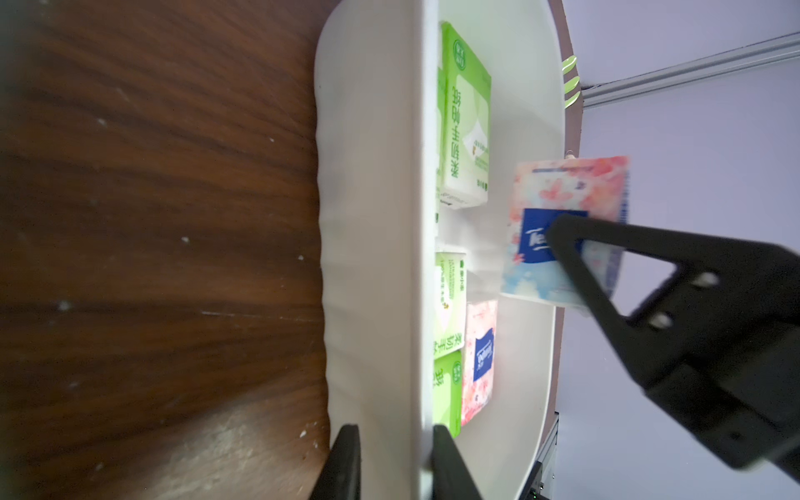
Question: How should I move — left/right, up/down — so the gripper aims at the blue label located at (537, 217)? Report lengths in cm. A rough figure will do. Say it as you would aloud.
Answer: right by eight centimetres, up by four centimetres

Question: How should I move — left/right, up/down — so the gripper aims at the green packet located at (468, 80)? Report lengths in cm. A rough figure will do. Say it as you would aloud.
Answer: right by four centimetres, up by ten centimetres

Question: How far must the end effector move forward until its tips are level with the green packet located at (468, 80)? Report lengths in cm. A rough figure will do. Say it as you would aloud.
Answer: twelve centimetres

